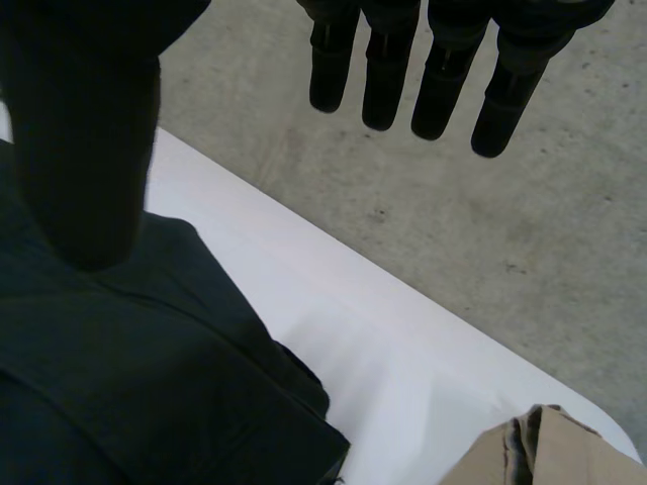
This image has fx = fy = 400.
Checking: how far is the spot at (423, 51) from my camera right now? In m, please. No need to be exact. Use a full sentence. Relative to the camera, the spot at (423, 51) sits at a depth of 0.54 meters.
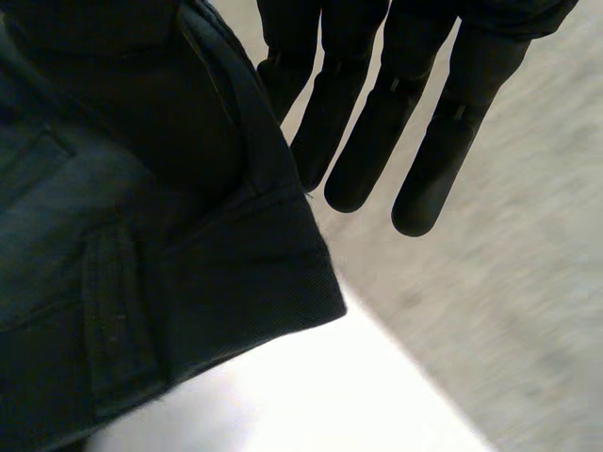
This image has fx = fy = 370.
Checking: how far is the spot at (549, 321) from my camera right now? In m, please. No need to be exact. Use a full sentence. Relative to the camera, the spot at (549, 321) sits at a depth of 0.50 meters.
